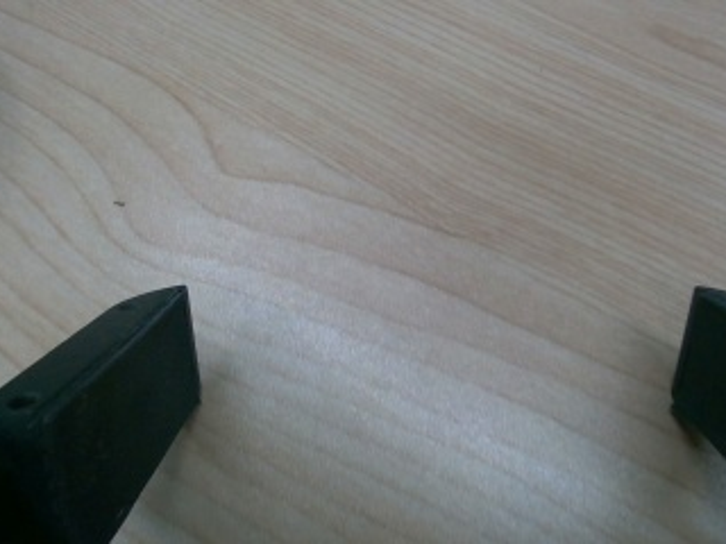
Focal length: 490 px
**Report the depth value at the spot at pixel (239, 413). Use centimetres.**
around 9.7 centimetres

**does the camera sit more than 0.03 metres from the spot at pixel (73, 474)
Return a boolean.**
true

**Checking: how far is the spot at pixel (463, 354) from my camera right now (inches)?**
around 3.9 inches

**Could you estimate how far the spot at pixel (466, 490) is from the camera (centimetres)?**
around 8.8 centimetres

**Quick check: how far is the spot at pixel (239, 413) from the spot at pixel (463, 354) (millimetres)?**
around 46 millimetres

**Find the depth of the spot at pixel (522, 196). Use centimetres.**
around 11.5 centimetres

